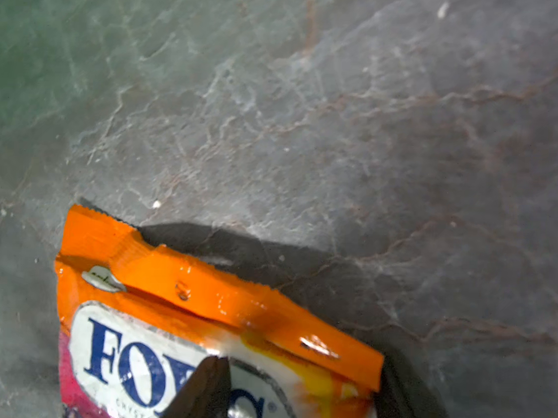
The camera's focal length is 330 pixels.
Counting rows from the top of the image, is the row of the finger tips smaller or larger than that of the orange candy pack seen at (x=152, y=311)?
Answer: larger
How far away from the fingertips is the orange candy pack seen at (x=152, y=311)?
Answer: approx. 5.1cm
